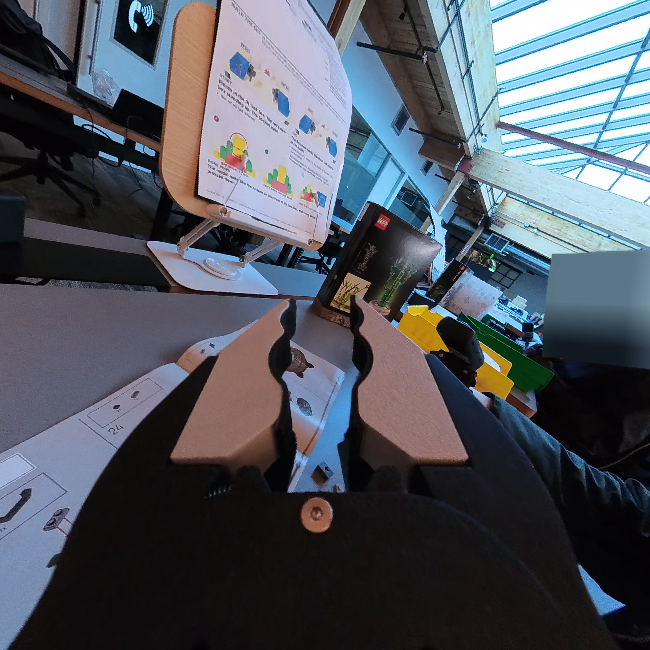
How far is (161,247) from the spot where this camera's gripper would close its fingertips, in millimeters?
483

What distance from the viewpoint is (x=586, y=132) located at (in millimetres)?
4774

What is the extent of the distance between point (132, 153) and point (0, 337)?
1.462 metres

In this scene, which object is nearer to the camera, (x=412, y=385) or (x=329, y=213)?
(x=412, y=385)

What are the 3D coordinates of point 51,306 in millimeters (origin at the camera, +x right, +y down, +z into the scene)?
(-282, -19, 281)

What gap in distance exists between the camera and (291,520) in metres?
0.050

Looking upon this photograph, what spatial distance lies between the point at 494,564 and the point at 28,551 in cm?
22.6

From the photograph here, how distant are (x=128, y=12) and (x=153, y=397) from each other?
15.102ft

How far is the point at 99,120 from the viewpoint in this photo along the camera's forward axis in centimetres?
109.2

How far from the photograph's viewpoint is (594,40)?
357.4 cm

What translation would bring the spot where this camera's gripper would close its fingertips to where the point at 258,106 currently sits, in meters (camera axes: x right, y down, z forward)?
(-0.096, -0.301, 0.241)

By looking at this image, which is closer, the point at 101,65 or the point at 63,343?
the point at 63,343

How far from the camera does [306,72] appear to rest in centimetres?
44.0

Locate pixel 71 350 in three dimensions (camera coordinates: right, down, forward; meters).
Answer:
(-0.233, 0.024, 0.251)

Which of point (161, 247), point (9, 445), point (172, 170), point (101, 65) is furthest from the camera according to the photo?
point (101, 65)

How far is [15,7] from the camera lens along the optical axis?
1.400m

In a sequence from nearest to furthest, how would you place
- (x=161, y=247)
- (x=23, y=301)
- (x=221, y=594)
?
(x=221, y=594) → (x=23, y=301) → (x=161, y=247)

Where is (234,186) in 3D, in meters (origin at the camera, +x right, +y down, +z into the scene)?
(-0.132, -0.201, 0.395)

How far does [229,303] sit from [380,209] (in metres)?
0.336

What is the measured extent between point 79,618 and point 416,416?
0.071m

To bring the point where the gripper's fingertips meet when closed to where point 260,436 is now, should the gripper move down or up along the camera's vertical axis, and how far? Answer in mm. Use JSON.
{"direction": "down", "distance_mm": 42}

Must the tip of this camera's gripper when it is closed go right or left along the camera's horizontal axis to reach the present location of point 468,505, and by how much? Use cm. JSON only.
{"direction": "right", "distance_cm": 2.9}

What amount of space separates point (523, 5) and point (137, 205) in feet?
17.687

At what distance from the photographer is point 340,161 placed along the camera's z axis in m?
0.554

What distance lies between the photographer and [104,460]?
0.636 feet

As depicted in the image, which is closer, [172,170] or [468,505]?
[468,505]

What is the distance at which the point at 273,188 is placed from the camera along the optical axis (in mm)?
454
